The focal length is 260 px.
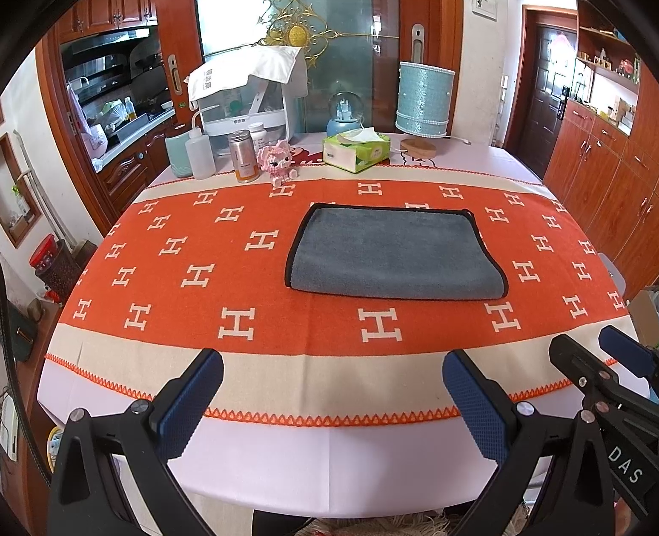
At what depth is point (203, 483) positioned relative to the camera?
177 mm

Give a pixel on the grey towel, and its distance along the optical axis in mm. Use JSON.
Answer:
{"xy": [396, 252], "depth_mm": 370}

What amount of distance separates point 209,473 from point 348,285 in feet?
0.902

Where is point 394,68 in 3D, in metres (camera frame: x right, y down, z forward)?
(0.202, -0.628, 0.631)

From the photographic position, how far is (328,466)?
0.198 meters

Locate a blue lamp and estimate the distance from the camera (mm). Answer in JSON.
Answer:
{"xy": [423, 99], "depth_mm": 494}

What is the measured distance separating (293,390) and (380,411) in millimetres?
94

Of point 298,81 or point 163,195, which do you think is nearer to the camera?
point 163,195

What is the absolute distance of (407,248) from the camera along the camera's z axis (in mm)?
375

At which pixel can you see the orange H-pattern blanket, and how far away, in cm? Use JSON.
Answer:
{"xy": [183, 261], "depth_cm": 38.8}

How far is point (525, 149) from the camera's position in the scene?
234.2 cm

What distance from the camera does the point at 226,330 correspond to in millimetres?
303

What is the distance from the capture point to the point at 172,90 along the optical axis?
644 mm

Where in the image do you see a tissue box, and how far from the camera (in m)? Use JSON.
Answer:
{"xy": [356, 150], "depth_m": 0.505}

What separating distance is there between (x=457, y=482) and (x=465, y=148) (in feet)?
2.759

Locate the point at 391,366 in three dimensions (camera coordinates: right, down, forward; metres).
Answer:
(0.067, 0.107, 0.266)

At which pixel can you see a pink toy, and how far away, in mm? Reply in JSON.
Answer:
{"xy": [277, 159], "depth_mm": 493}

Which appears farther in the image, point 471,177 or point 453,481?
point 471,177

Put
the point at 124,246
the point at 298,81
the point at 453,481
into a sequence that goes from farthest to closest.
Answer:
1. the point at 298,81
2. the point at 124,246
3. the point at 453,481

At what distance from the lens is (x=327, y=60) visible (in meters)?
0.616

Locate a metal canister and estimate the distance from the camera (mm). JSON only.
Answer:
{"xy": [243, 157], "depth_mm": 504}

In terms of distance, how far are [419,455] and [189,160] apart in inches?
28.47

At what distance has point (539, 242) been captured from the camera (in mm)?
392
